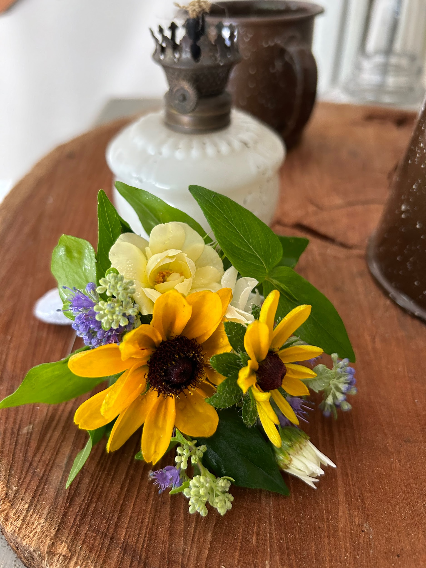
Euclidean the black-eyed susan flower at [158, 373]–the white flower at [167, 262]:
4.3cm
the milk glass lamp base z-depth:
36.5cm
the white flower at [167, 262] distance to camera:
28.9cm
estimated depth of the mug handle:
47.8cm
the green leaf at [239, 234] to the decorative metal crown at [196, 61] straight line:
9.4cm
